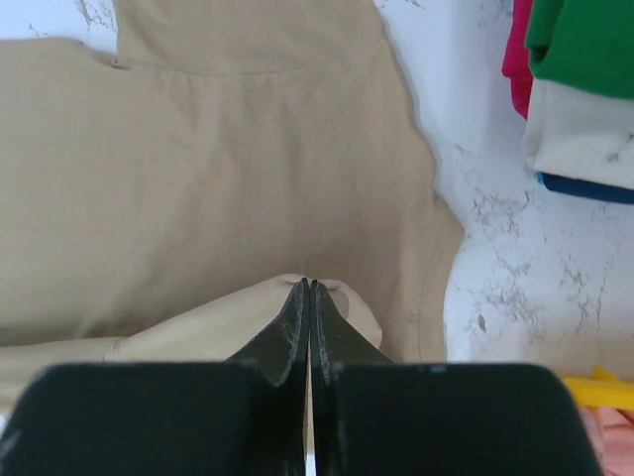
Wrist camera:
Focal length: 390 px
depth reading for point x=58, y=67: 12.8 inches
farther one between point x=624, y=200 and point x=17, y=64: point x=17, y=64
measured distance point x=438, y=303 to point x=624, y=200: 5.3 inches
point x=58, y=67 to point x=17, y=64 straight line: 1.6 inches
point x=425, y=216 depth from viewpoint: 11.4 inches
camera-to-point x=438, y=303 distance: 11.4 inches
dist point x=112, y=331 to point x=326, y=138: 9.5 inches
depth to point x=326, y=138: 11.7 inches
